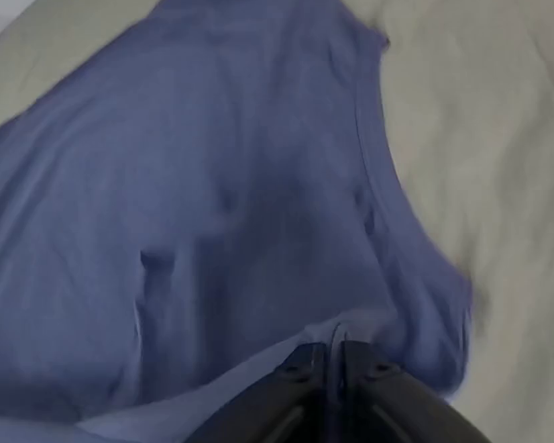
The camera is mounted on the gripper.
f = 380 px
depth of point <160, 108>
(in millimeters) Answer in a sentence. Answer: From the viewpoint of this photo, point <160, 108> is 333 mm away.
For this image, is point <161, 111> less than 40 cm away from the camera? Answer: Yes.
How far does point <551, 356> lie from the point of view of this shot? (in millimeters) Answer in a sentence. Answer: In this image, the depth of point <551, 356> is roughly 155 mm.
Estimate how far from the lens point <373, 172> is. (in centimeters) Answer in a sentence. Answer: Point <373, 172> is at a depth of 23.3 cm.
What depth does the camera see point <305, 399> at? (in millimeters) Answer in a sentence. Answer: The depth of point <305, 399> is 80 mm.
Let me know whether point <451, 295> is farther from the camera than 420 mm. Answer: No.
